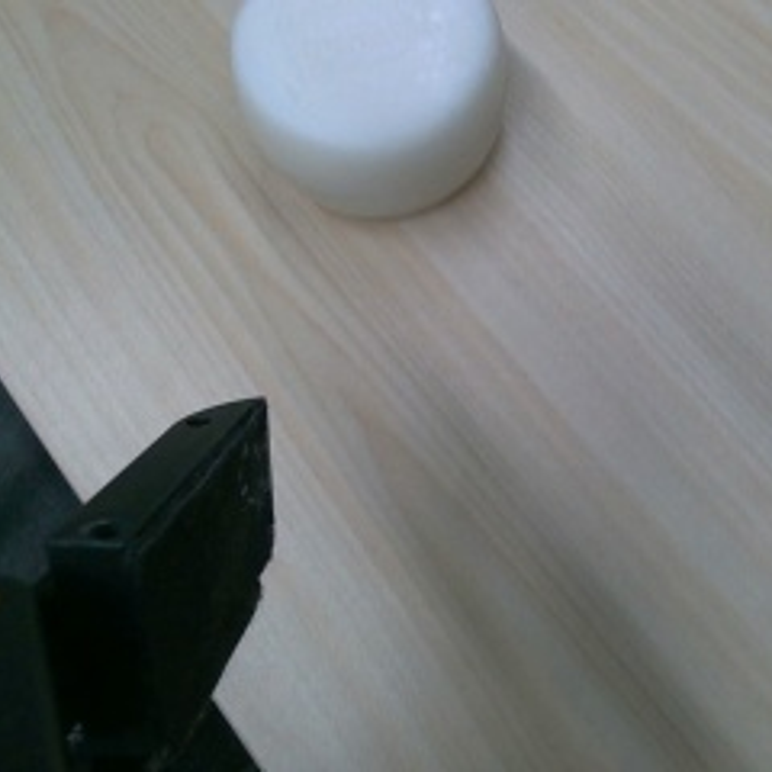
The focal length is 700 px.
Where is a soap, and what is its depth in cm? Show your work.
Pixel: (368, 98)
Opposite edges: (246, 109), (500, 109)
Apparent span = 500 − 246 = 254 px
Actual span ≈ 5.9 cm
Distance from the camera = focal length × actual span / apparent span = 700 × 5.9 / 254 = 16.3 cm
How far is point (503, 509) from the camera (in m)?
0.169
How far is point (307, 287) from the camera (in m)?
0.183
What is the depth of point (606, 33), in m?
0.197
